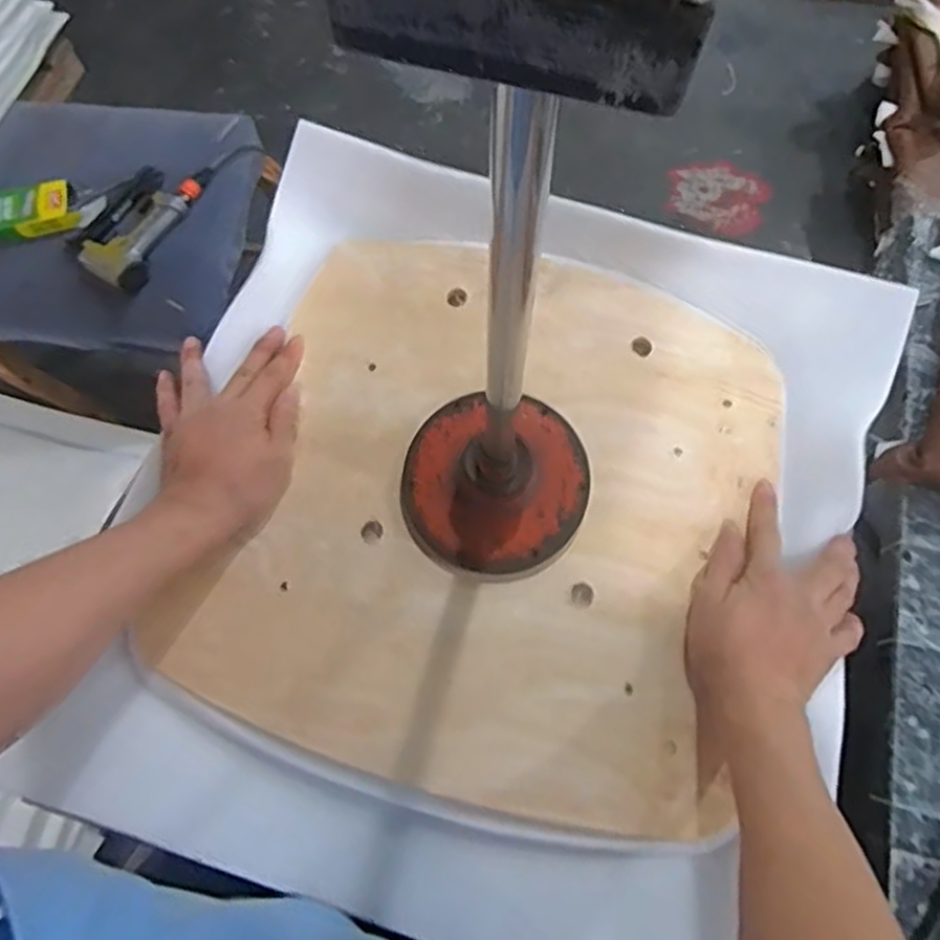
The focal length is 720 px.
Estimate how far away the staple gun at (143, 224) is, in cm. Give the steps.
Opposite edges: (204, 169), (127, 295)
Physical size ~ 23.5 cm
Size in the image = sqrt((204 - 127)**2 + (295 - 169)**2) = 148 px
Distance = focal length * physical size / size in the image = 720 * 23.5 / 148 = 114.3 cm
